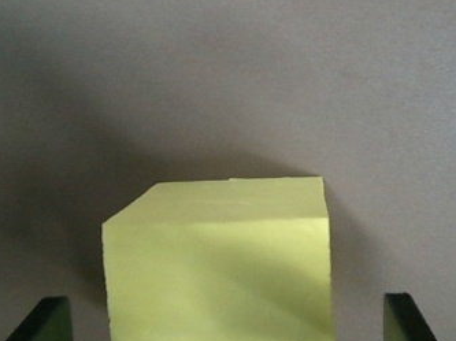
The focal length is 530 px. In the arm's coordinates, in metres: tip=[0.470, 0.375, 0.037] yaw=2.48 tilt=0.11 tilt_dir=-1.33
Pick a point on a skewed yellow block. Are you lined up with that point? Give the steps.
Skewed yellow block: at (222, 303)
Where the gripper would land: (228, 301)
Error right in the picture ≈ 0.001 m
Error up in the picture ≈ 0.007 m
Picture right, in the arm's axes = (cos(yaw), sin(yaw)) = (cos(2.48), sin(2.48)) = (-0.789, 0.614)
Picture up, in the arm's axes = (-sin(yaw), cos(yaw)) = (-0.614, -0.789)
Move = error right × picture right + error up × picture up = 0.001 × (-0.789, 0.614) + 0.007 × (-0.614, -0.789) = (-0.005, -0.005) m
Goal = tip + move = (0.470, 0.375) + (-0.005, -0.005) = (0.465, 0.370) m
Length of the move = √((-0.005)² + (-0.005)²) = 0.007 m
Lined up (within 0.02 m)? 0.007 < 0.02, so yes
